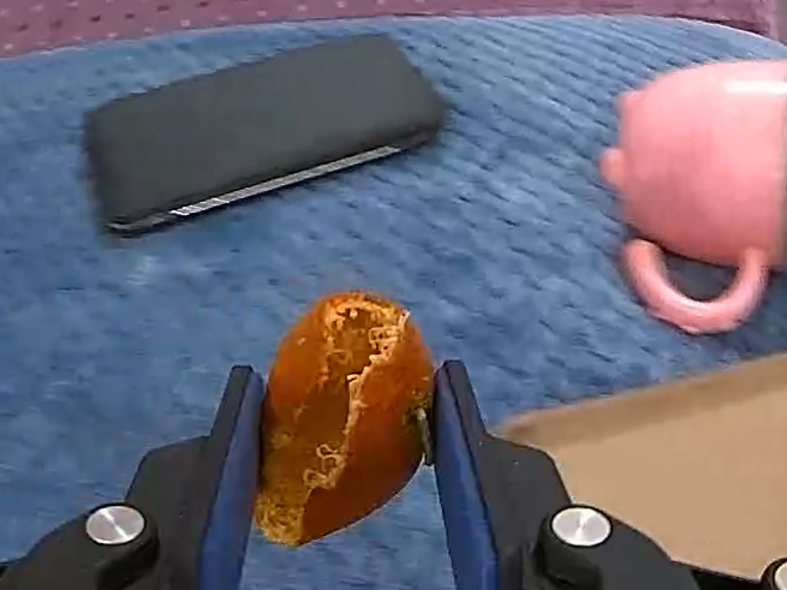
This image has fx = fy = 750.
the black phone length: 15.4 cm.
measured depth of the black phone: 31.1 cm.
